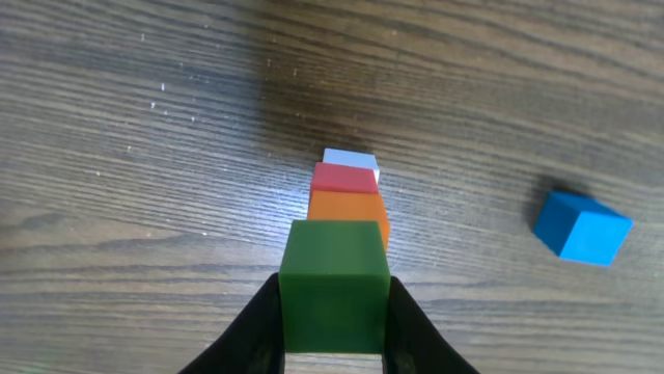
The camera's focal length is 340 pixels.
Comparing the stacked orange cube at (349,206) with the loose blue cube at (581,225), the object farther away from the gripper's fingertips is the loose blue cube.
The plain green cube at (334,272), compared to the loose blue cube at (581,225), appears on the left side in the image.
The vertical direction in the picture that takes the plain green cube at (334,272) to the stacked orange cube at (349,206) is up.
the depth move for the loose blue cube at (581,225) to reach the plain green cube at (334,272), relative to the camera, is closer
